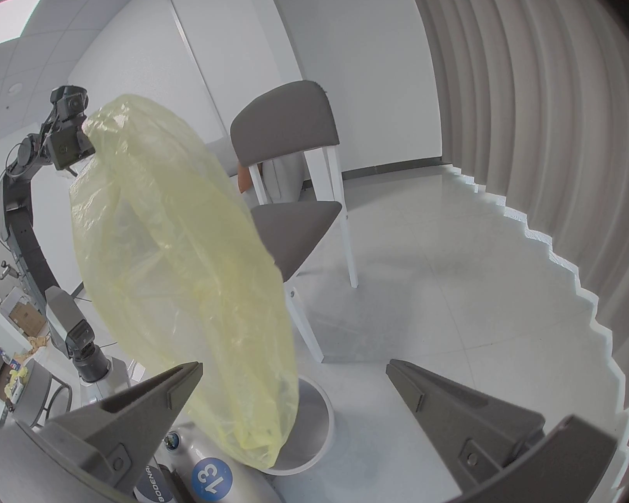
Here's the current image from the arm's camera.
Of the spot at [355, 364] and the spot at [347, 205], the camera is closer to the spot at [355, 364].
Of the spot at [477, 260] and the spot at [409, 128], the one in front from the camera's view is the spot at [477, 260].
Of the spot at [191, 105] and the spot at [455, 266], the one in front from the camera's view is the spot at [455, 266].
